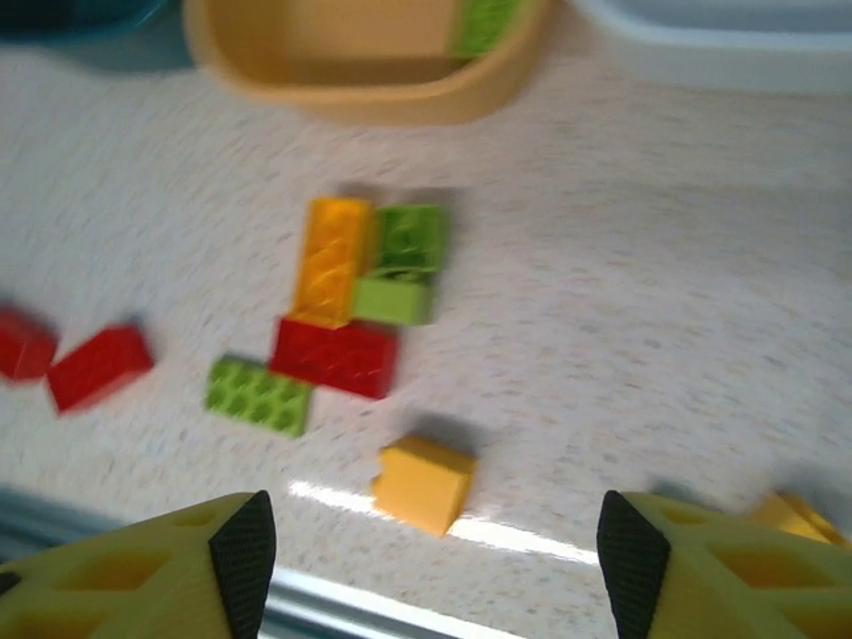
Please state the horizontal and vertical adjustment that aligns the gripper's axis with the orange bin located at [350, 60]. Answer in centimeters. 4.5 cm to the left and 7.7 cm up
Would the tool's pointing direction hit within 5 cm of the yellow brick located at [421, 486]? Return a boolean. False
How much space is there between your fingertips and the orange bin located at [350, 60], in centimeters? 26.3 cm
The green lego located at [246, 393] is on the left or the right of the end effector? Left
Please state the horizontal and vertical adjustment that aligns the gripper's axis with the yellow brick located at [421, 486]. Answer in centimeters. 0.5 cm to the left and 10.0 cm down
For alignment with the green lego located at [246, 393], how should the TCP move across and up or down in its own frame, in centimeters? 10.4 cm to the left and 9.2 cm down
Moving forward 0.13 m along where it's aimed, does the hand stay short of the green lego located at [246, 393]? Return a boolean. True
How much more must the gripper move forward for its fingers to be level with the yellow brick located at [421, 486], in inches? 4.5 in
